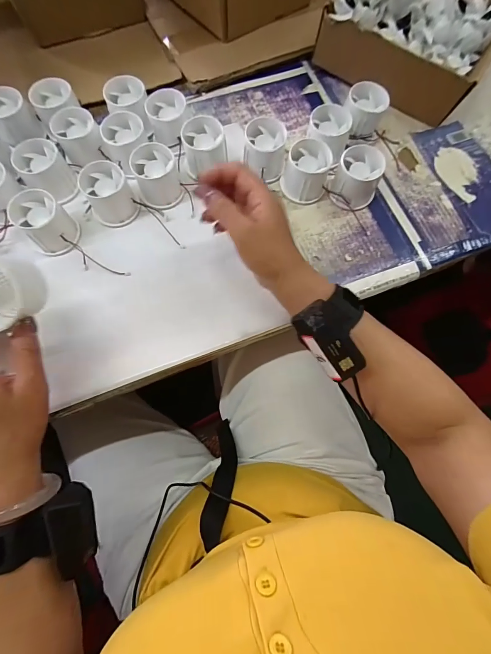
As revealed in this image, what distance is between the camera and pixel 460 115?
466mm

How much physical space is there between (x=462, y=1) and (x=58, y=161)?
59.0 centimetres

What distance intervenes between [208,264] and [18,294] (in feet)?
0.65

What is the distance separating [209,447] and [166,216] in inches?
15.02

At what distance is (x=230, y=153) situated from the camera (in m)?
0.42

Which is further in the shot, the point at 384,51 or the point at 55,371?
the point at 384,51

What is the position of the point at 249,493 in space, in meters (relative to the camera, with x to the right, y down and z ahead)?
(0.004, 0.188, 0.359)

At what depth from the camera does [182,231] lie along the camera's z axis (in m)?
0.39

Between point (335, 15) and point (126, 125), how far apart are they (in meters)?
0.29

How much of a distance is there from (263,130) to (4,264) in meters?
0.32

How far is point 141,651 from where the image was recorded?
194 millimetres

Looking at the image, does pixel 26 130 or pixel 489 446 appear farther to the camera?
pixel 26 130

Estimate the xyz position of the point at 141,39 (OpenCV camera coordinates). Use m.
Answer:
(-0.162, -0.450, 0.500)

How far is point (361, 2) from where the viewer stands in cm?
41.7

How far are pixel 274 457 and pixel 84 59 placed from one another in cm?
65.5

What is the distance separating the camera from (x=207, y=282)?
1.256 ft

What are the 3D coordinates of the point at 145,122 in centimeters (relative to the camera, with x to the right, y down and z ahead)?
(-12.8, -26.1, 40.7)

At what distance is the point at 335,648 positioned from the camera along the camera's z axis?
172 millimetres

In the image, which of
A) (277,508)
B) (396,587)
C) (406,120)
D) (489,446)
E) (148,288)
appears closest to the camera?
(396,587)

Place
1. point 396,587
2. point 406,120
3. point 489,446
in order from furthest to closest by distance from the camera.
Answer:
point 406,120 → point 489,446 → point 396,587

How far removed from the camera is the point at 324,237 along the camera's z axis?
39.7cm

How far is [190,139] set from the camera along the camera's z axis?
0.39 metres

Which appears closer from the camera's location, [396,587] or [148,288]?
[396,587]
